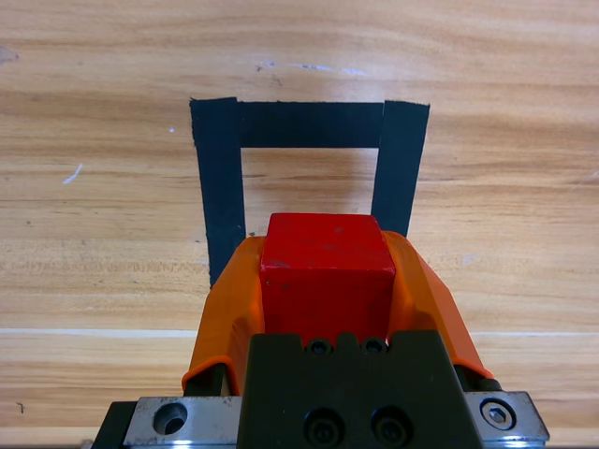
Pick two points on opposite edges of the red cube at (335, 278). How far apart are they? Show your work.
Actual span: about 4.0 cm
Edge pixels: (262, 278), (393, 278)
Span in pixels = 393 - 262 = 131 px
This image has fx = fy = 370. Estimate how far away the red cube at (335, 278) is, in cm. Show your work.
Distance = focal length * actual span / span in pixels = 370 * 4.0 / 131 = 11.3 cm
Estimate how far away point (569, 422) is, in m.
0.260
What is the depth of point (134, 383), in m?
0.236
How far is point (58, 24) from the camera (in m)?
0.142
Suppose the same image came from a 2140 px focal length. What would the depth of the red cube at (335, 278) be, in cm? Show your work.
Distance = focal length * actual span / span in pixels = 2140 * 4.0 / 131 = 65.3 cm
